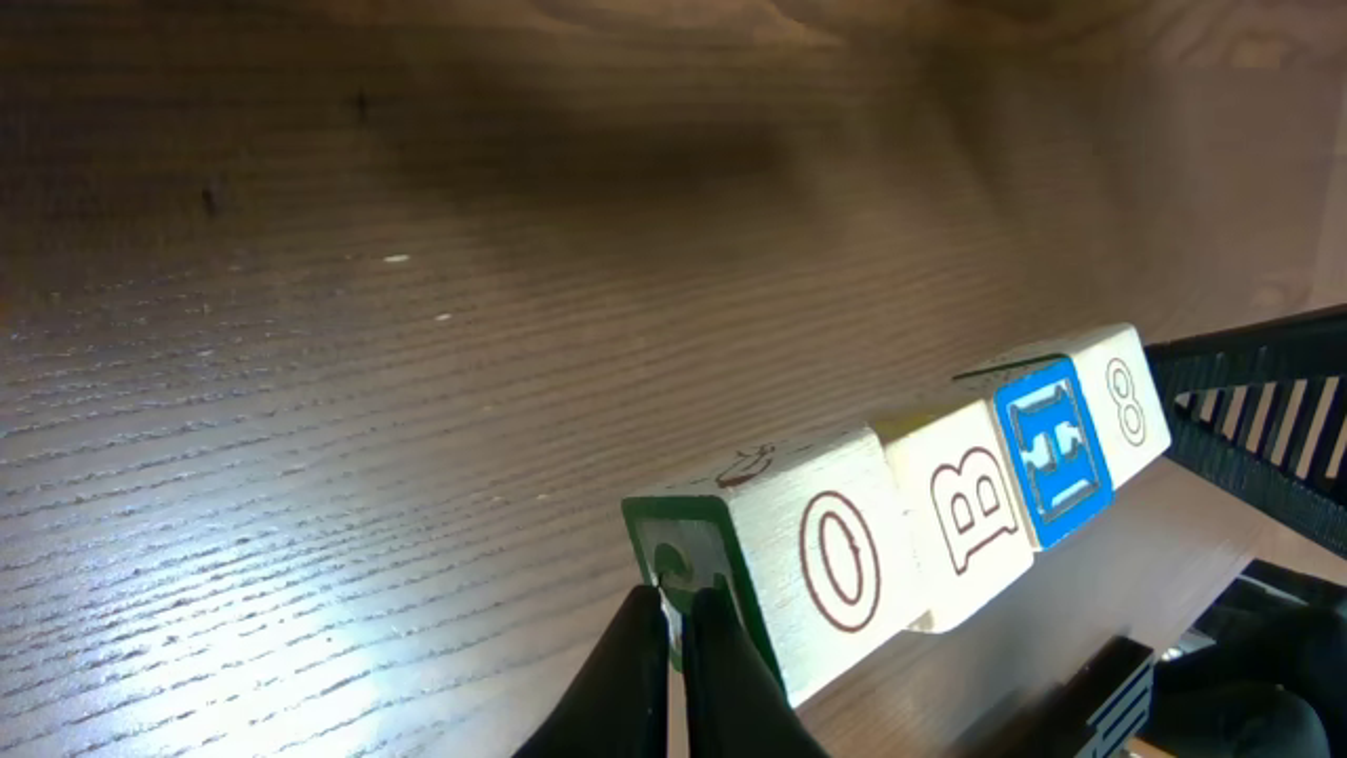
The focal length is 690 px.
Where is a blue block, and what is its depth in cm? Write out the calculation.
Location: (1040, 401)
Edges: (1031, 375), (1079, 526)
Span in the image = sqrt((1079 - 1031)^2 + (526 - 375)^2) = 158 px
True span ≈ 3.0 cm
Distance = focal length * true span / span in the image = 690 * 3.0 / 158 = 13.1 cm
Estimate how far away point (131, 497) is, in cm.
14.1
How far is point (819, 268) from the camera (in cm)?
25.2
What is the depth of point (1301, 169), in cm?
58.9
